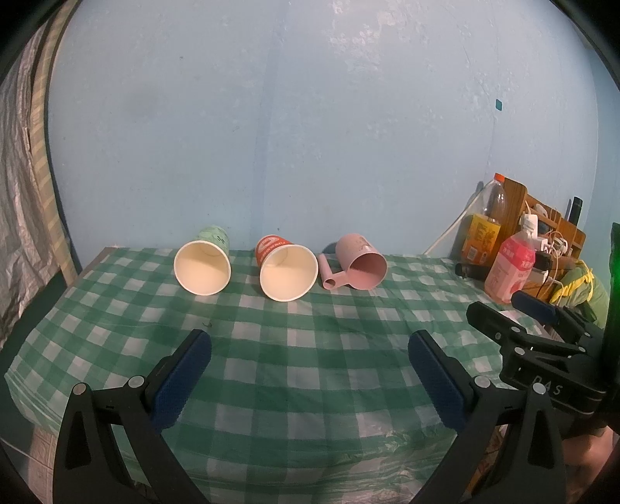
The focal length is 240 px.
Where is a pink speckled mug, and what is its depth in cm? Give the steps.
Pixel: (364, 266)
Edge pixels: (352, 233), (352, 287)
Apparent size = 287 - 233 = 54 px
True size ≈ 10.2 cm
Distance from the camera = focal length * true size / apparent size = 240 * 10.2 / 54 = 45.3 cm
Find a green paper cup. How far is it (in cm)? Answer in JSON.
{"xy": [201, 263], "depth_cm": 35.0}
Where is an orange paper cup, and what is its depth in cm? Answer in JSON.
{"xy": [289, 266], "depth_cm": 37.5}
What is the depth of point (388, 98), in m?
0.37
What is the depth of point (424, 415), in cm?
20.1
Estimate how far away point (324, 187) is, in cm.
44.5
